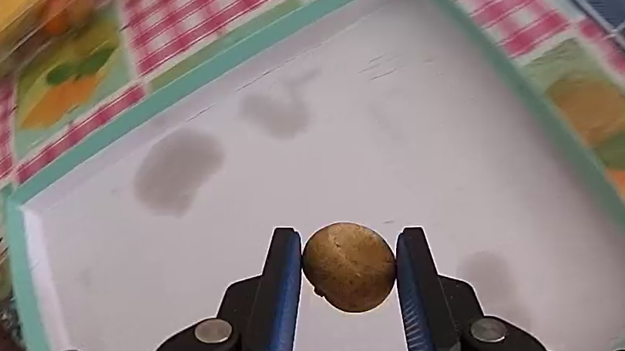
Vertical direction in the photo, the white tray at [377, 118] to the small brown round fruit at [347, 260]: down.
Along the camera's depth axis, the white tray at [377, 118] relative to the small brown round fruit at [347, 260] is farther.
